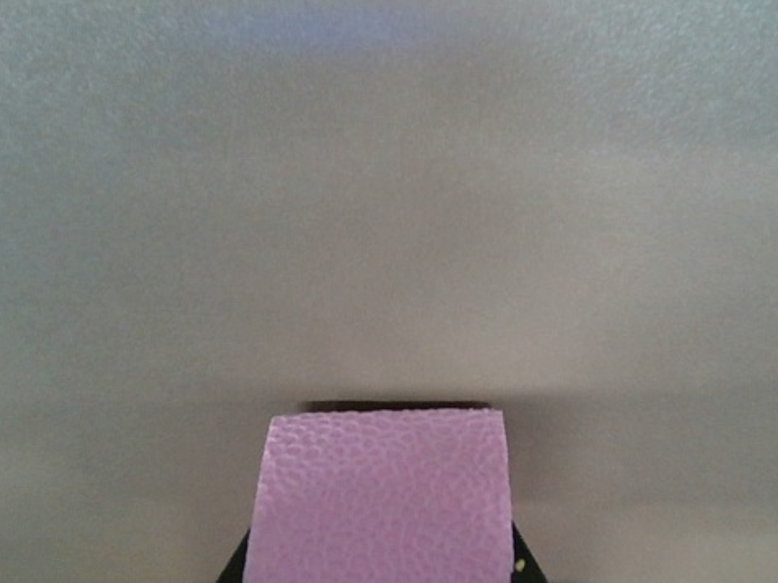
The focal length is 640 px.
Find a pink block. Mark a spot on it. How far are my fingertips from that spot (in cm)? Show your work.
Where the fingertips would meet: at (386, 542), depth ≈ 16.4 cm
Pink block: at (382, 513), depth ≈ 12.8 cm
Ahead = object depth - fingertip depth = 12.8 - 16.4 = -3.6 cm
Right of the fingertips ≈ 0.2 cm
Down from the fingertips ≈ -1.9 cm
Total distance = sqrt(ahead^2 + right^2 + down^2) = sqrt((-3.6)^2 + 0.2^2 + (-1.9)^2) = 4.1 cm
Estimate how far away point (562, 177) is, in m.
0.146
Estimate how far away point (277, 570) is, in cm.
11.9
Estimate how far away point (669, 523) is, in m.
0.185
